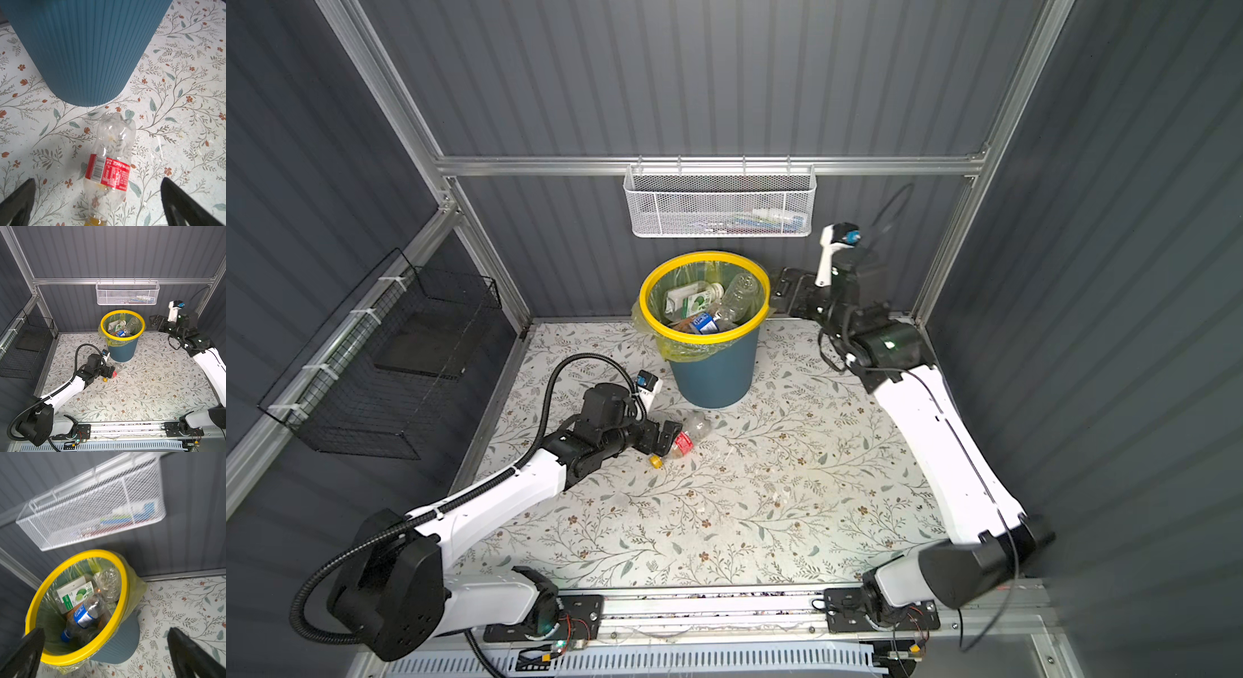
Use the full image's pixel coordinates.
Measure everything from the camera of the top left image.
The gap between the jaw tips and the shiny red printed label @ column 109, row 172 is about 7 cm.
